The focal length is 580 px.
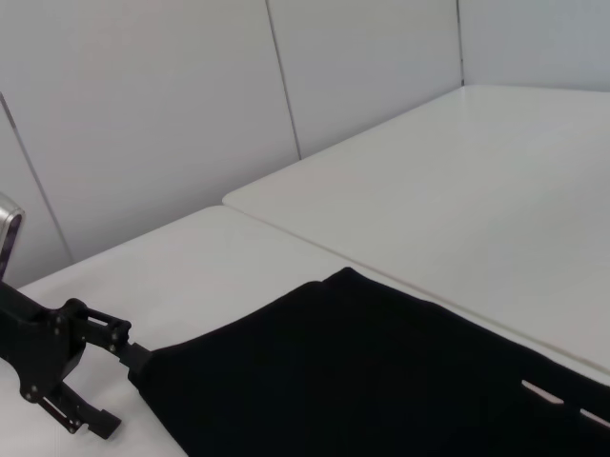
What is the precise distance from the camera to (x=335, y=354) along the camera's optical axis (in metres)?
0.492

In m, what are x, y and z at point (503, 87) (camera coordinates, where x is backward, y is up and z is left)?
(-1.087, 0.268, -0.360)

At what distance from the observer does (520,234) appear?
614 millimetres

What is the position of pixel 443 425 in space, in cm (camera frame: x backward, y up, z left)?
(-40.3, -13.5, -9.2)

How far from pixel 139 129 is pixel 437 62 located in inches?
22.60

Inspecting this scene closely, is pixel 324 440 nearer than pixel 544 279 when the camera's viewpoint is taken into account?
Yes

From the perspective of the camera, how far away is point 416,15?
1.028 m

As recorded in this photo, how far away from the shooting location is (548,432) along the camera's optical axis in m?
0.382

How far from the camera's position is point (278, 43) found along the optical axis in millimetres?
906

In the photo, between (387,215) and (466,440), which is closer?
(466,440)

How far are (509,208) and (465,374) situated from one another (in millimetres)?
290

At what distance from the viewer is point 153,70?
820mm

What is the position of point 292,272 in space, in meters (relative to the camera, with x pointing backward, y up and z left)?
(-0.643, -0.048, 0.021)

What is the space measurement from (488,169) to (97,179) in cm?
54.5

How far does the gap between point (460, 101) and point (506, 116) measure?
0.142 m

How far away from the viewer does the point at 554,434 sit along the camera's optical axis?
38.0 cm

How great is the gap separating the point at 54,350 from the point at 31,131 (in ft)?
1.404

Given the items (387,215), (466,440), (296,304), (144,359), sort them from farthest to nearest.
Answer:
(387,215)
(296,304)
(144,359)
(466,440)

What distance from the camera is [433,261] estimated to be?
1.975ft

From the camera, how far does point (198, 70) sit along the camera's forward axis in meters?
0.853

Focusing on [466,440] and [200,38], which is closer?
[466,440]

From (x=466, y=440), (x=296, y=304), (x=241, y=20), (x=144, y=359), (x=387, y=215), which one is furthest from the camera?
(x=241, y=20)

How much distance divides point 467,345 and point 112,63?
1.967ft
